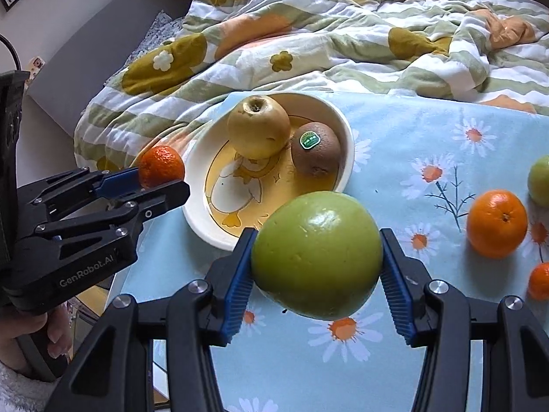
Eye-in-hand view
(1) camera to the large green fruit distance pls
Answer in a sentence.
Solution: Seen from the camera, the large green fruit lies at a depth of 8.8 centimeters.
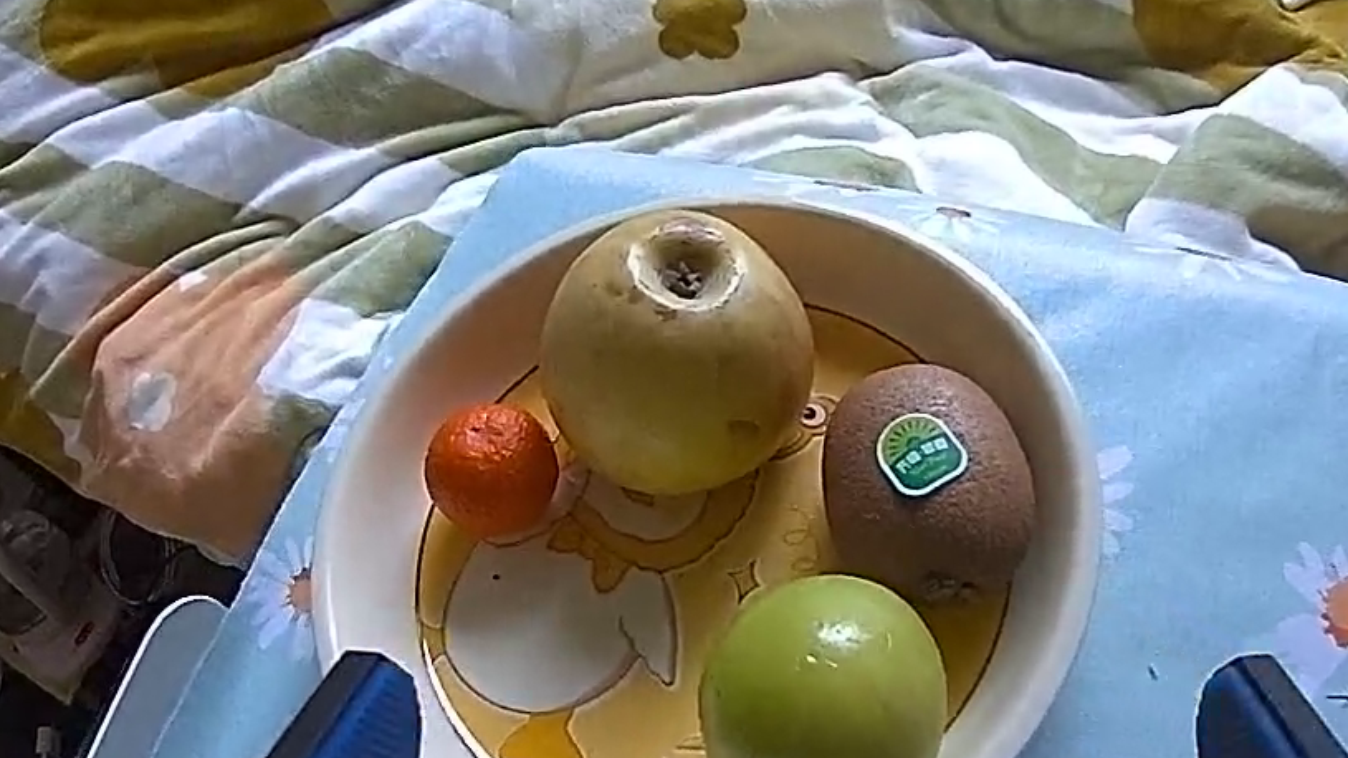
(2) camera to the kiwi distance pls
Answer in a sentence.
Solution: Seen from the camera, the kiwi lies at a depth of 22.6 centimeters.
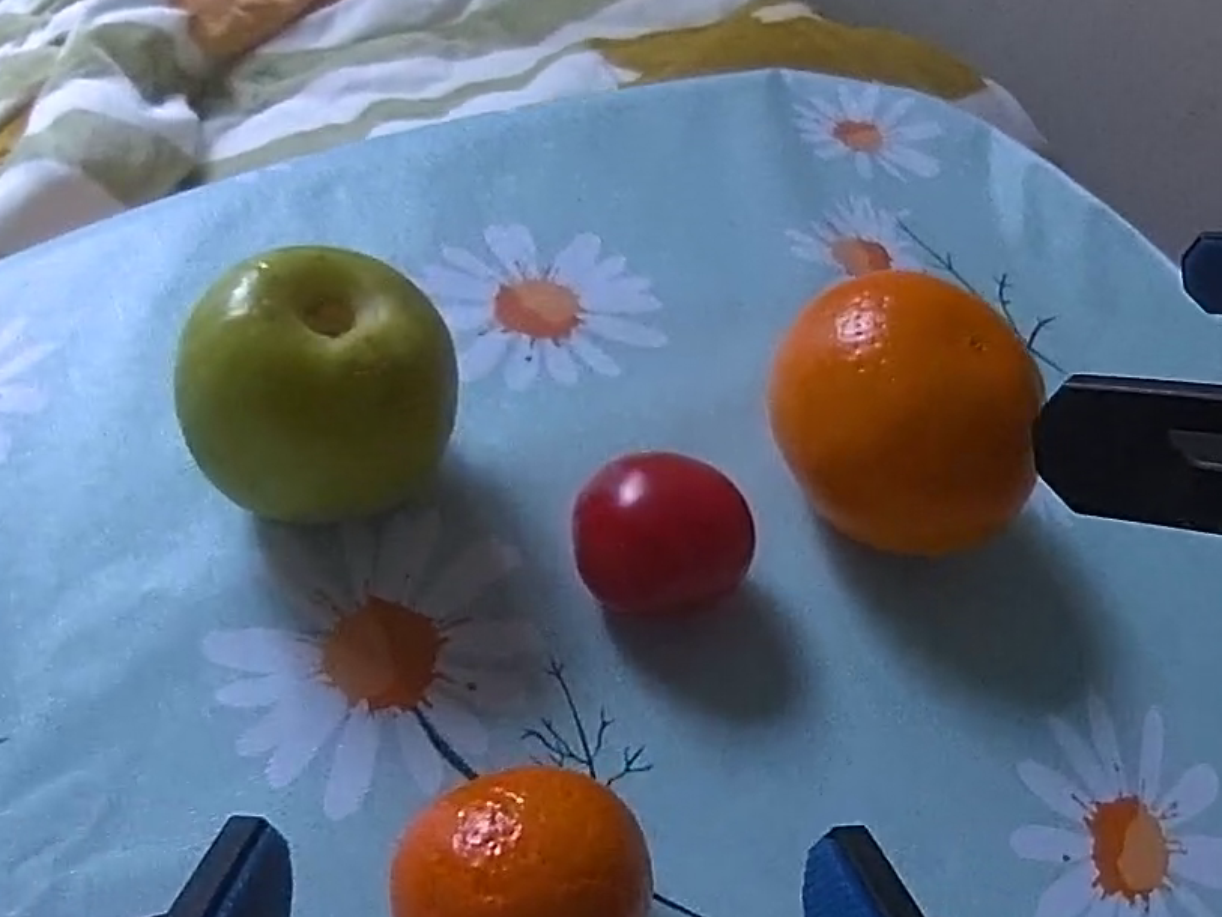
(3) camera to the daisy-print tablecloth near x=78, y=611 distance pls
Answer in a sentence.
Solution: Seen from the camera, the daisy-print tablecloth lies at a depth of 16.4 centimeters.
